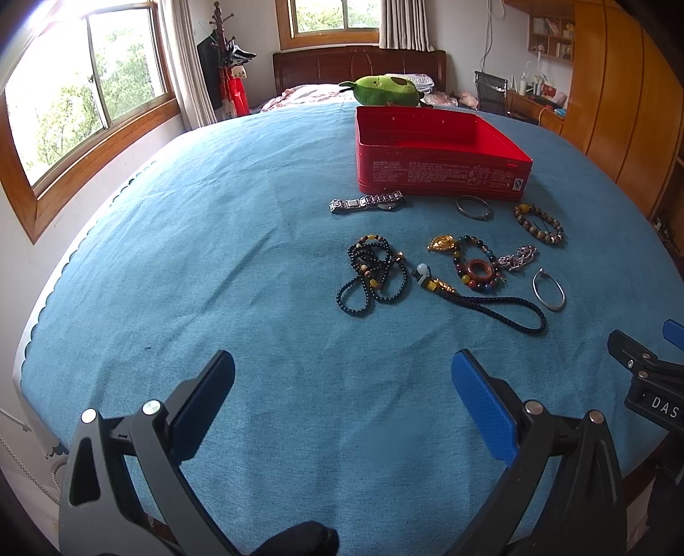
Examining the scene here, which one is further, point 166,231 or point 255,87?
point 255,87

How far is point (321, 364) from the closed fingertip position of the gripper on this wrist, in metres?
0.082

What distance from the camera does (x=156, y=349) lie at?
0.214m

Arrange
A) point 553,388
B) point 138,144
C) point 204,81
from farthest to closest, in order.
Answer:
point 204,81 → point 138,144 → point 553,388

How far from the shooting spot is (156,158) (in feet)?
1.949

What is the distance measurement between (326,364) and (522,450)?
6.70 inches

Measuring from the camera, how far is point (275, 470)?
150 mm

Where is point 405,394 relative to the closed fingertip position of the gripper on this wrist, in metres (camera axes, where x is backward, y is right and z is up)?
(-0.053, 0.047, -0.051)

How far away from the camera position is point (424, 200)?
321mm

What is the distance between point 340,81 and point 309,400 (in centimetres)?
296.1

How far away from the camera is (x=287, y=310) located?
23.8 centimetres

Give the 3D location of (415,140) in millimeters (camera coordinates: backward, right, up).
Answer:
(-460, 142, 281)

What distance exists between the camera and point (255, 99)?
2251mm

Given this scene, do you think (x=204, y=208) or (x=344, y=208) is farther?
(x=204, y=208)

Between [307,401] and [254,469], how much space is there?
7.0 cm

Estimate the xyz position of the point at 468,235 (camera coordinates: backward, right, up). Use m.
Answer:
(-0.270, 0.140, 0.051)

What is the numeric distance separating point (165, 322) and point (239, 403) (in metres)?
0.132

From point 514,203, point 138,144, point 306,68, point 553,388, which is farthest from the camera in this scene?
point 306,68

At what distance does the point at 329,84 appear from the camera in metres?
2.198

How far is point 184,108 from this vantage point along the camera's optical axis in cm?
139.7

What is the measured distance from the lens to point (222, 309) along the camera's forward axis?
24.3 cm

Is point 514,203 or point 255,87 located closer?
point 514,203

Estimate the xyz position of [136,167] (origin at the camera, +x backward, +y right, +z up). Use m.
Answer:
(-1.118, -1.271, 0.700)

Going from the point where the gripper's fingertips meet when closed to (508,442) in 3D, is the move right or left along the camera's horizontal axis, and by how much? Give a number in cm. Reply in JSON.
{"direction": "right", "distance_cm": 4.9}

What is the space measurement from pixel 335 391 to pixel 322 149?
41.2 centimetres

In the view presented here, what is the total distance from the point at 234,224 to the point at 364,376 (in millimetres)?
254

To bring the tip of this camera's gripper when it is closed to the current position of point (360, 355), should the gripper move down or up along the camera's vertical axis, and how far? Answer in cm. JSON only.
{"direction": "down", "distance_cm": 2.5}
